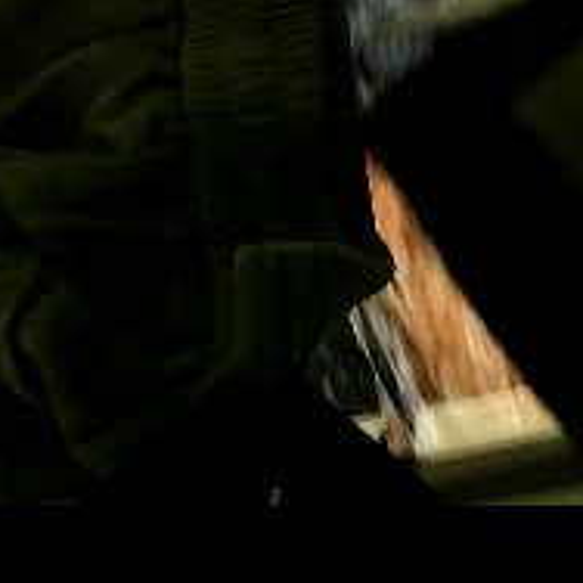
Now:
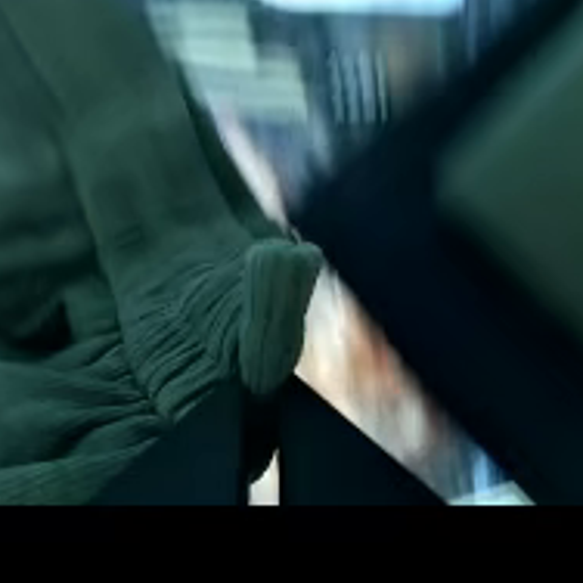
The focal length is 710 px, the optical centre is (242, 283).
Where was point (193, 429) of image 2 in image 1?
on the gripper
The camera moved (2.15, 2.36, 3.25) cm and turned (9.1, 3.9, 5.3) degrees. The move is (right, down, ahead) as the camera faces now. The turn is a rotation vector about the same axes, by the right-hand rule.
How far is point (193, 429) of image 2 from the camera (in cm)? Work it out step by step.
Same point in image 1: it moves with the camera, so can't triangulate
Estimated depth ≈ 15.1 cm
